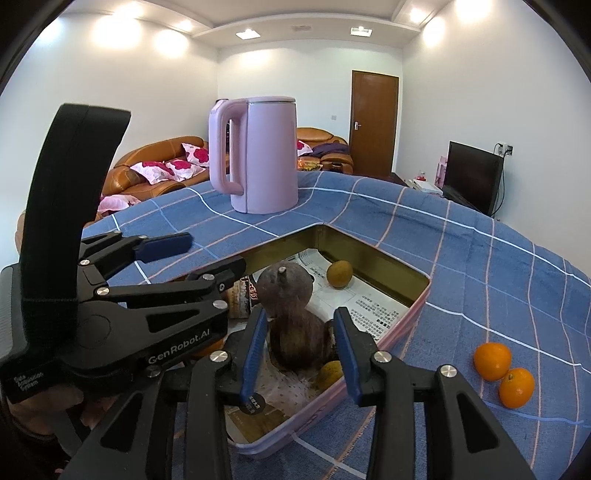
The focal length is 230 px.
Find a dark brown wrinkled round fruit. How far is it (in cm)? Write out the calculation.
Location: (284, 285)
Edge pixels: (257, 295), (312, 279)
Span in pixels = √((312 - 257)² + (295 - 279)²) = 57 px
Real span ≈ 4.8 cm
Depth = focal length · real span / span in pixels = 230 · 4.8 / 57 = 19.4 cm
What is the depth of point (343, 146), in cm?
327.2
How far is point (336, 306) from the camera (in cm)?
21.5
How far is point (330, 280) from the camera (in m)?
0.23
